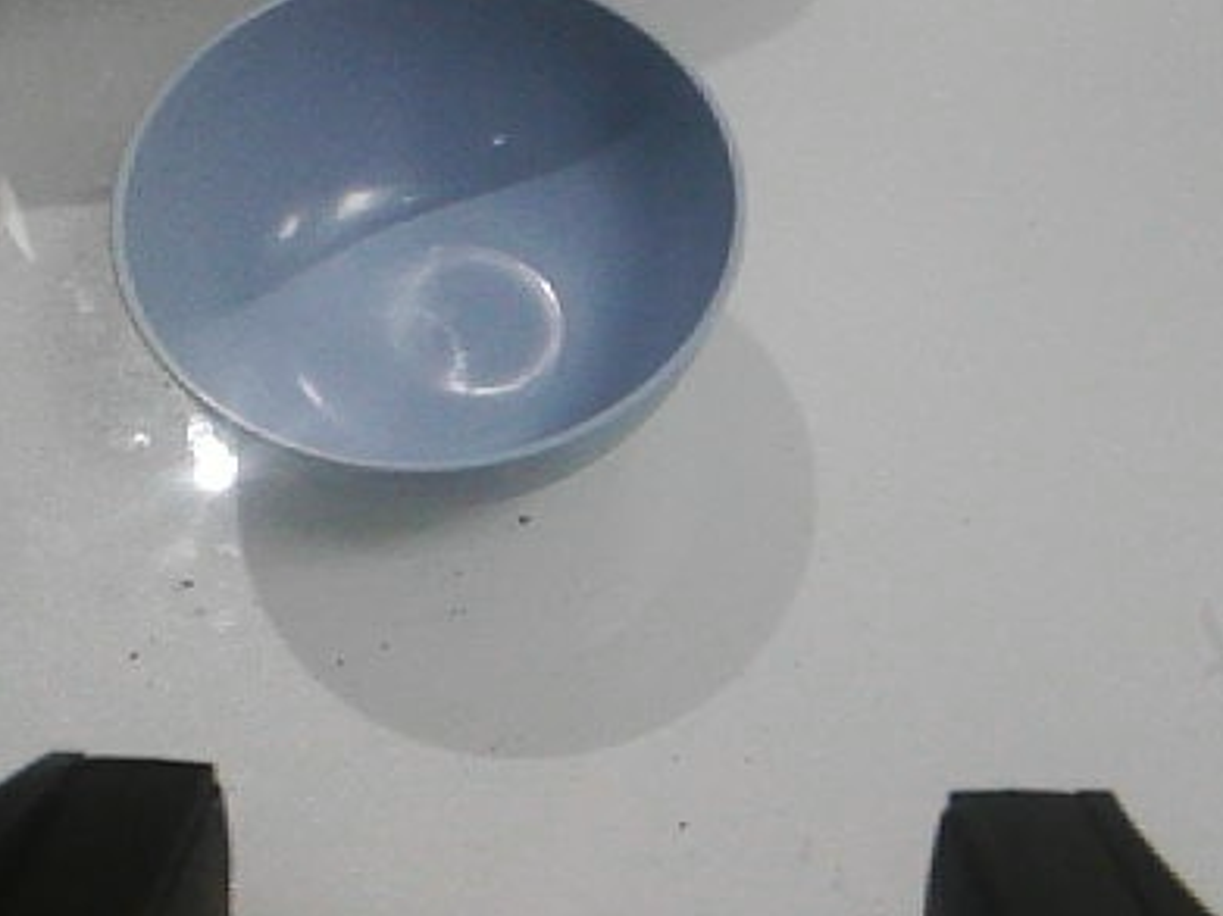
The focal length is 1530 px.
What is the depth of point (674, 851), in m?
0.323
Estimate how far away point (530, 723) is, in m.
0.336
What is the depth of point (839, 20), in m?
0.427
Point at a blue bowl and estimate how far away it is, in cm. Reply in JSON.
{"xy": [430, 204], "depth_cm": 38.5}
